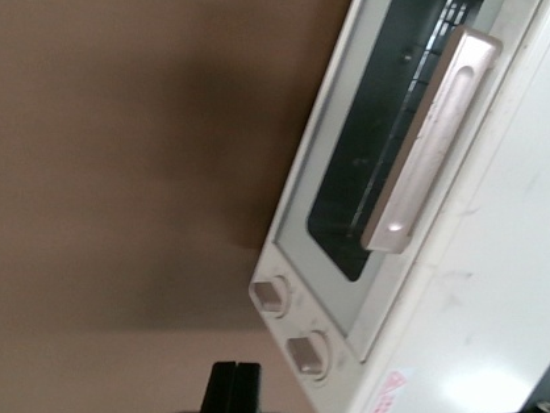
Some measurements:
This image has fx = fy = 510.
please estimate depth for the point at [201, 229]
0.475 m.
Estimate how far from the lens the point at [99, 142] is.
0.399 m.
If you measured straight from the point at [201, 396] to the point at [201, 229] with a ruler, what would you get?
0.224 m.
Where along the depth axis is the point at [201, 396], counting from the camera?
0.581 m.
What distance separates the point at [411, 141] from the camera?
0.282 m.
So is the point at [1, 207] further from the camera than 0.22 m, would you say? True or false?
True.
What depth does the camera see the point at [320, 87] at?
0.456 m.
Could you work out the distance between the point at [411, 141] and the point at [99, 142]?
0.244 m.
